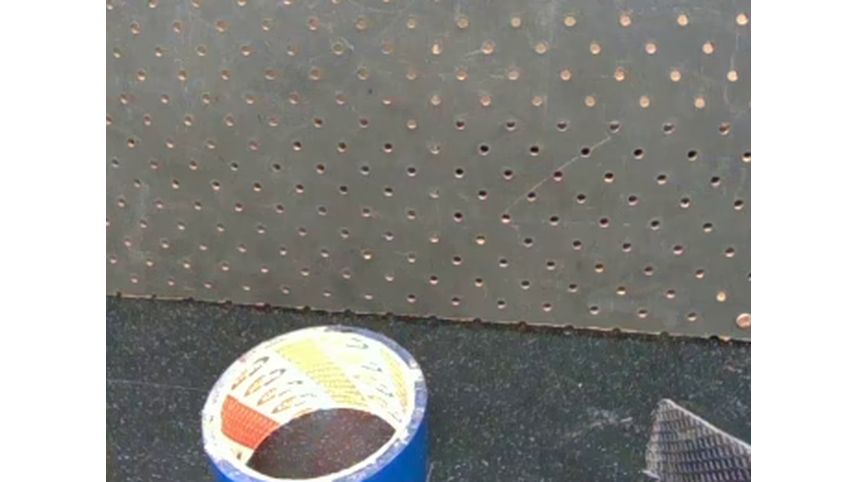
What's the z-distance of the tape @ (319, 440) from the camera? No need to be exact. 29 centimetres
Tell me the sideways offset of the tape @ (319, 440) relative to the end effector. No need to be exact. left by 3 centimetres
